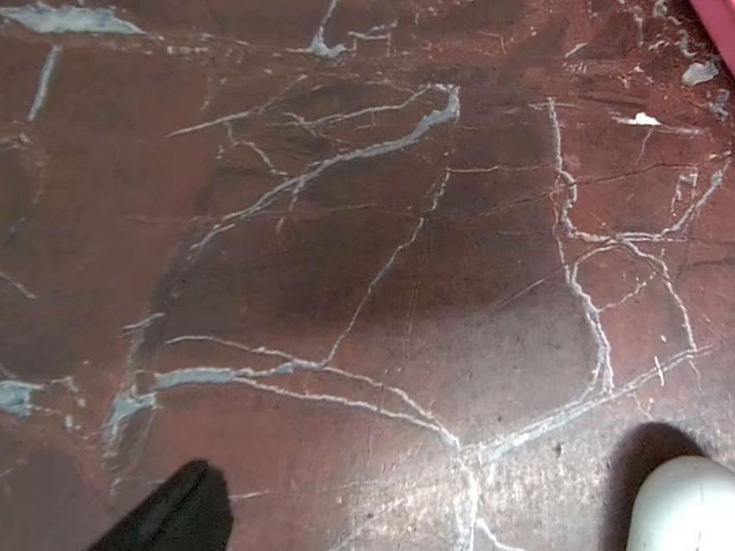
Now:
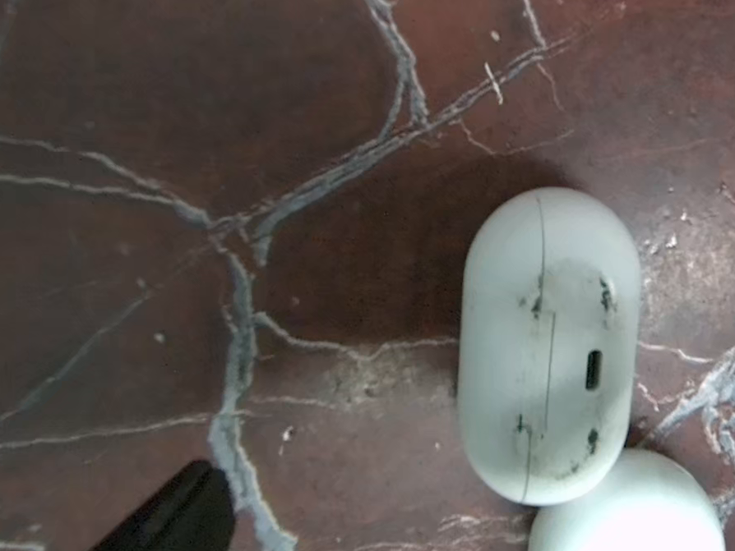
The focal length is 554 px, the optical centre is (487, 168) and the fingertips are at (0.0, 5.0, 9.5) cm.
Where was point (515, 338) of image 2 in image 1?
out of view
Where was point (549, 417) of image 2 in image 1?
out of view
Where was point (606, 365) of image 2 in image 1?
out of view
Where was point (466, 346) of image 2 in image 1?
out of view
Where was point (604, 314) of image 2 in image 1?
out of view
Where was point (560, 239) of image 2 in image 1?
[712, 503]
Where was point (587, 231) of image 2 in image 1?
[730, 500]
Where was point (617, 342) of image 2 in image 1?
out of view
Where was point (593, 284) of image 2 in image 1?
[734, 541]
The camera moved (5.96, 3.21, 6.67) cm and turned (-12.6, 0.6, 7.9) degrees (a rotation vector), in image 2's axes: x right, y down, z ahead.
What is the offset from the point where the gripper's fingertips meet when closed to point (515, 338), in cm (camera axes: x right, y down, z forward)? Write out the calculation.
Match in image 1: out of view, so can't triangulate
Depth ~ 11.3 cm
Right of the camera ~ 0.6 cm
Down from the camera ~ 3.2 cm
From the fingertips = (right, down, depth) - fingertips = (0.6, 3.2, 11.3) - (0.0, 5.0, 9.5) = (0.6, -1.8, 1.8) cm
Between the fingers? no
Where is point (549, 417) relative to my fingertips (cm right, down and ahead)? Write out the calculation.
Match in image 1: out of view, so can't triangulate
Depth ~ 11.6 cm
Right of the camera ~ 1.3 cm
Down from the camera ~ 4.9 cm
From the fingertips = (right, down, depth) - fingertips = (1.3, 4.9, 11.6) - (0.0, 5.0, 9.5) = (1.3, -0.1, 2.1) cm
Between the fingers? no
